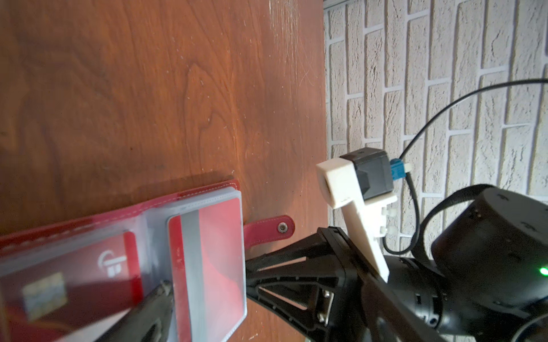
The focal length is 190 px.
Question: Do you think the spot at pixel (416, 168) or the chip seen at (45, 296) is closer to the camera?
Answer: The chip seen at (45, 296).

Question: Do you think the spot at pixel (445, 77) or the spot at pixel (190, 99) is closer to the camera?
Answer: The spot at pixel (190, 99).

Question: Do you think the spot at pixel (146, 156) or the spot at pixel (281, 168) is closer to the camera?
Answer: The spot at pixel (146, 156).

